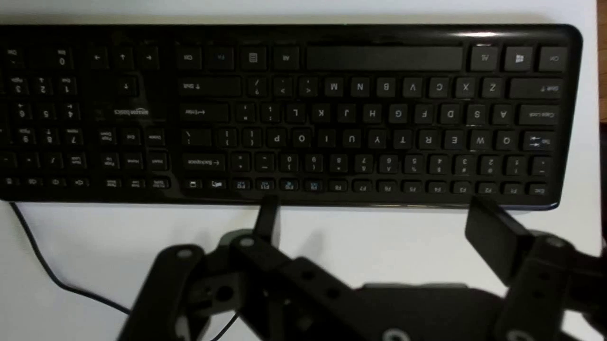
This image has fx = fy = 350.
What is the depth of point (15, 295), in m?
0.334
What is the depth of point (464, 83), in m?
0.249
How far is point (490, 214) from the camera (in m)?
0.141
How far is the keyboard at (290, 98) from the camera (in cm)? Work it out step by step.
Real span ≈ 13.4 cm
Edge pixels: (290, 25), (290, 204)
Span in pixels = 204 − 25 = 179 px
Depth = focal length × real span / span in pixels = 350 × 13.4 / 179 = 26.2 cm
